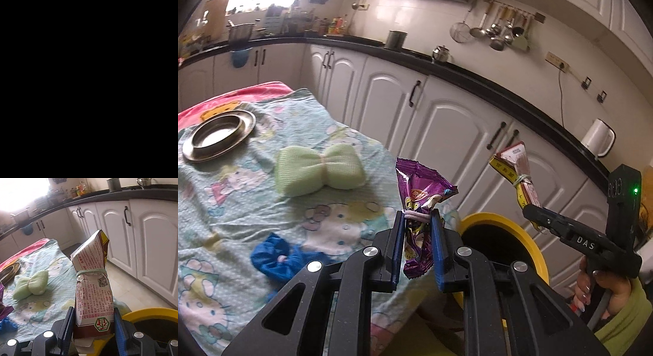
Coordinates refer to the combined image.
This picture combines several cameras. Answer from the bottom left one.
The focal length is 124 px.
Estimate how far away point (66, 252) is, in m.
1.80
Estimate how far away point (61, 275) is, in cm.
37.2
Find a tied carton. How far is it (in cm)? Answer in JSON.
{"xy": [92, 289], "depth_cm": 11.9}
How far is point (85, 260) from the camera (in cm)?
13.2
